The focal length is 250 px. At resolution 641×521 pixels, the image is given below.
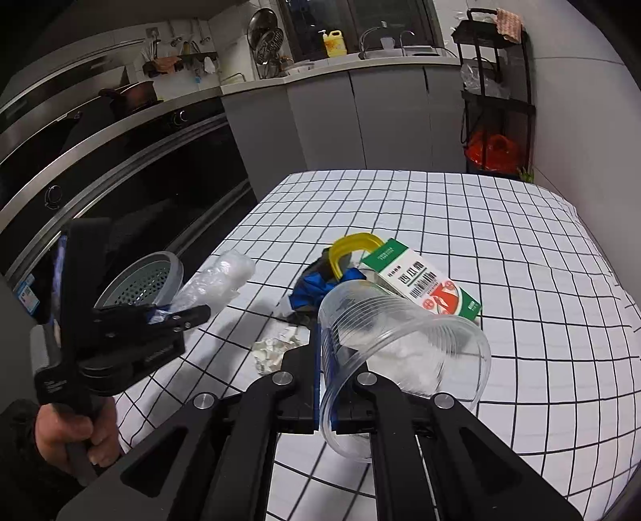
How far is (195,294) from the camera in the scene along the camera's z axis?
0.212 meters

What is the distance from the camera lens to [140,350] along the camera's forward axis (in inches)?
4.58

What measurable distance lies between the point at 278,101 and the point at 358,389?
131.5cm

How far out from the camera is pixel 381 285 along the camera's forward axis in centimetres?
23.1

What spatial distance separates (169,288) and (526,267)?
52.7 cm

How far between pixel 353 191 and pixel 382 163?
84.1 cm

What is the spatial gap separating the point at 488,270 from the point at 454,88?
1.035 m

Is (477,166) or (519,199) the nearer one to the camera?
(519,199)

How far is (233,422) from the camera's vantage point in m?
0.065

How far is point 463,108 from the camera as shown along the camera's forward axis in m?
0.794

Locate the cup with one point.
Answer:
(405,357)

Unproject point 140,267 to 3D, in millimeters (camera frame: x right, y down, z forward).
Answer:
(-421, -14, 459)

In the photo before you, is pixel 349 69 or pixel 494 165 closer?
pixel 494 165

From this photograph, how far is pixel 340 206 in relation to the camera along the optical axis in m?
0.447

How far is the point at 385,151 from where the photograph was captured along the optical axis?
1.121 m

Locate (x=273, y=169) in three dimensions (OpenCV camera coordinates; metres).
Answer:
(-0.224, -0.487, 1.072)

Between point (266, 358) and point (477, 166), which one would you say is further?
point (477, 166)

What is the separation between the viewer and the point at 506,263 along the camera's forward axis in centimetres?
25.6
